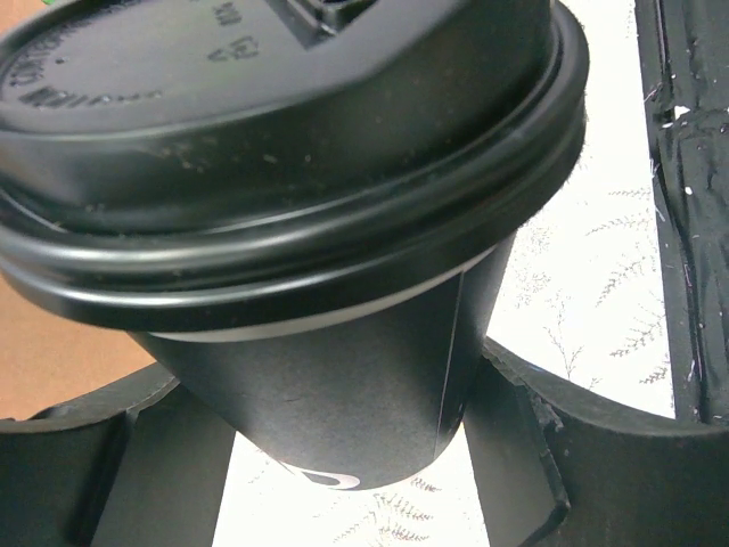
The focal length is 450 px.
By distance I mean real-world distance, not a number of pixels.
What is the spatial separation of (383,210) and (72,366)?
0.260 metres

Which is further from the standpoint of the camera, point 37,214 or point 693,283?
point 693,283

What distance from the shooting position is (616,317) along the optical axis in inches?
9.97

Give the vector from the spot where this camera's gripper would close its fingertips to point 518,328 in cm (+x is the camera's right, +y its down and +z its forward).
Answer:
(10.3, 1.4, 12.8)

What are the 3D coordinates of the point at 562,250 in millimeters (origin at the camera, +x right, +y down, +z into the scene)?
(127, -17, 274)

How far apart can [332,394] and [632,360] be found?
23.6cm

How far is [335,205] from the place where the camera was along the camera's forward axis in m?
0.043

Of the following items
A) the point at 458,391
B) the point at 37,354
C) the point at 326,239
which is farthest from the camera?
the point at 37,354

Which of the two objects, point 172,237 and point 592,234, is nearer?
point 172,237

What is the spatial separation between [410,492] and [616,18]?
1.047 ft

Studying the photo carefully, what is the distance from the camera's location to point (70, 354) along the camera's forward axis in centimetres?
24.1

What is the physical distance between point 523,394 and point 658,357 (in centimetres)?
20.5

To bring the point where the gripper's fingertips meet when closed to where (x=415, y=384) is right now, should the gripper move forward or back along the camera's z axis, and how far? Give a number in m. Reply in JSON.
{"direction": "back", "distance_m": 0.072}

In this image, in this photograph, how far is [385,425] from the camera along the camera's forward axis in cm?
8.7

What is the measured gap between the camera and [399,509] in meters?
0.291

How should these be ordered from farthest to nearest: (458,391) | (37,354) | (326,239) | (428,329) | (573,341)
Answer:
(573,341) → (37,354) → (458,391) → (428,329) → (326,239)

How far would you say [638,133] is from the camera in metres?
0.264

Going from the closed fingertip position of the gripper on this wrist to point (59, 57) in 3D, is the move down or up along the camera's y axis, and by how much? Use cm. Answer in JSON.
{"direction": "up", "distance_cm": 4.8}

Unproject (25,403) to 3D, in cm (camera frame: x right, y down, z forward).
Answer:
(-16.7, 6.4, 22.3)

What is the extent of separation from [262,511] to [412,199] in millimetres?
61

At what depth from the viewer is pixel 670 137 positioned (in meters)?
0.259

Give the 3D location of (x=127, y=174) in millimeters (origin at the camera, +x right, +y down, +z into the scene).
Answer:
(-22, -10, 42)

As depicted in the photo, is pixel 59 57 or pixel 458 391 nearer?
pixel 59 57

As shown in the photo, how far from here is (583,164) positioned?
0.276 metres

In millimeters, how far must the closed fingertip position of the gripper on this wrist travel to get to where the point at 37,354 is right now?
179

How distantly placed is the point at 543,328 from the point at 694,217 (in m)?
0.102

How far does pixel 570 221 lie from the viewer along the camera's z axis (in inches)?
10.80
